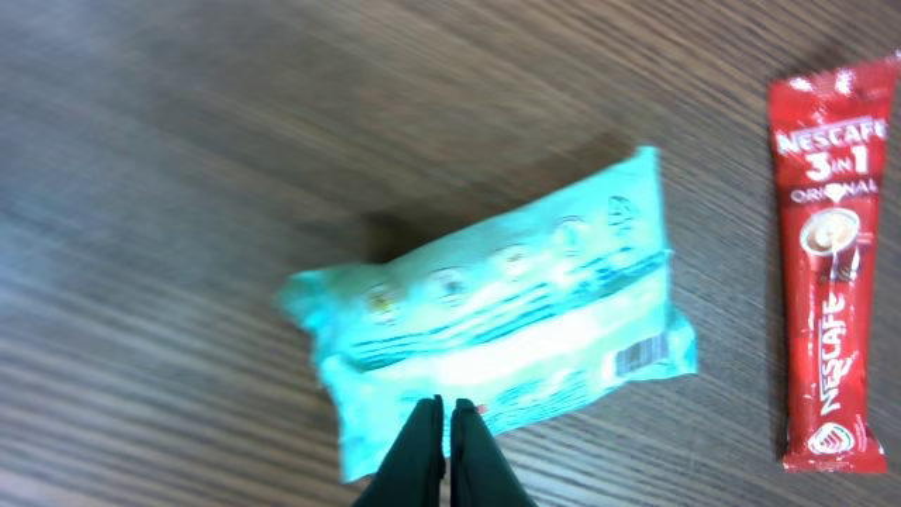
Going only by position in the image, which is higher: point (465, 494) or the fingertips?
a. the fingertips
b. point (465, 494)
a
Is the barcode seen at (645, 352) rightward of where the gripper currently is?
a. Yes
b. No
a
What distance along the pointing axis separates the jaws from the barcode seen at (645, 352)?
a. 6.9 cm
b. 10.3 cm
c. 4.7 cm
c
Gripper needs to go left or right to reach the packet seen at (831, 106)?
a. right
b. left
a
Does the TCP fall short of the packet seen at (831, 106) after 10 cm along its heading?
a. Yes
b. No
b
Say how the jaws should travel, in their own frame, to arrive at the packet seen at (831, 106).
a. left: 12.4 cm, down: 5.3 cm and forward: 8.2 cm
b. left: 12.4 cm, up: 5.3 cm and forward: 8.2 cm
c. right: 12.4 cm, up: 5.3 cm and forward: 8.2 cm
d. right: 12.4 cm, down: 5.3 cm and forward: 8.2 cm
c
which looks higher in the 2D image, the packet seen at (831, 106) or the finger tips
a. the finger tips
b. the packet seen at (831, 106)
b
